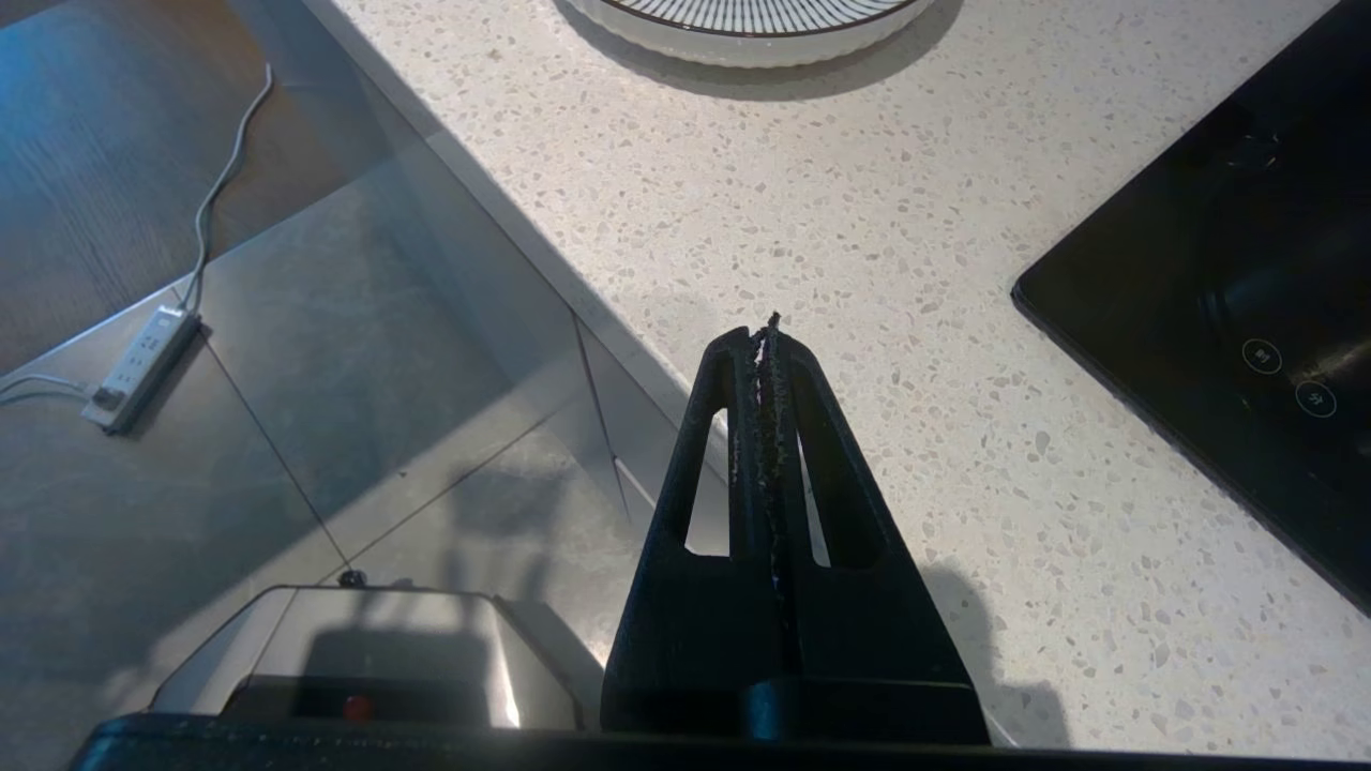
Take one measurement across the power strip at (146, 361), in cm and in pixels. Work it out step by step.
True span ≈ 19.9 cm
Edge pixels: (101, 425), (183, 310)
Span in pixels = √((183 − 101)² + (425 − 310)²) = 141 px
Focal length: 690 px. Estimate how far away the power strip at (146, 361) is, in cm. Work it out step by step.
Distance from the camera = focal length × true span ÷ span in pixels = 690 × 19.9 ÷ 141 = 97.4 cm
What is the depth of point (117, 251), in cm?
113.1
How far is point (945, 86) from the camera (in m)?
0.27
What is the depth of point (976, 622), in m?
0.19
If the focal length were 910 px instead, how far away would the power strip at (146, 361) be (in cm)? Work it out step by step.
Distance from the camera = focal length × true span ÷ span in pixels = 910 × 19.9 ÷ 141 = 128.4 cm
